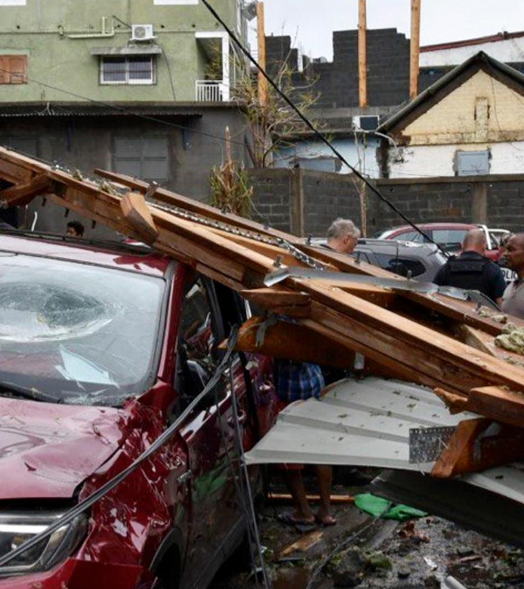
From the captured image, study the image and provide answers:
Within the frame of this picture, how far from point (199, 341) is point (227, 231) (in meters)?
0.81

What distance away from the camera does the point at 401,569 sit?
17.3 ft

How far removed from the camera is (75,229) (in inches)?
413

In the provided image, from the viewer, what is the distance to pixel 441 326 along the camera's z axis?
3.79 m

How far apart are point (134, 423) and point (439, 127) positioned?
29.3 metres

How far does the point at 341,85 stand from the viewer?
144 feet

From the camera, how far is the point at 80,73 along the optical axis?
4037 centimetres

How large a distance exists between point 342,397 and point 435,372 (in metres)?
1.04

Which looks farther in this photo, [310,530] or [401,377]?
[310,530]

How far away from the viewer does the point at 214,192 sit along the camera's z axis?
21.0 meters

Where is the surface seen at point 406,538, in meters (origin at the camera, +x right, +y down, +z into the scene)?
(0.94, 1.59, 5.83)

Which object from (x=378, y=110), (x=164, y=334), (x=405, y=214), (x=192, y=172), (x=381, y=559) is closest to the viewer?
(x=164, y=334)

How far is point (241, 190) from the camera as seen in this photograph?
20.8m

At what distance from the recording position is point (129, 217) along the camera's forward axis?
406 centimetres

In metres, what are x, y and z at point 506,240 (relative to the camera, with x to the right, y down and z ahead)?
(1.86, -0.41, 6.79)

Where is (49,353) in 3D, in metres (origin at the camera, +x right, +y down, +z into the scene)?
(-0.83, 0.23, 3.51)

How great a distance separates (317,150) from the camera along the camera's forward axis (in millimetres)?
33438

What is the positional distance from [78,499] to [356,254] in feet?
30.3

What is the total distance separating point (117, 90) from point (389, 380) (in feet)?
125

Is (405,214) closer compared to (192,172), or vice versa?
(405,214)

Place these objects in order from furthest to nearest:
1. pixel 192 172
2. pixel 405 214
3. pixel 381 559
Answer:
1. pixel 192 172
2. pixel 405 214
3. pixel 381 559

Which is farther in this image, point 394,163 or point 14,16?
point 14,16

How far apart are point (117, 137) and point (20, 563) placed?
88.8ft
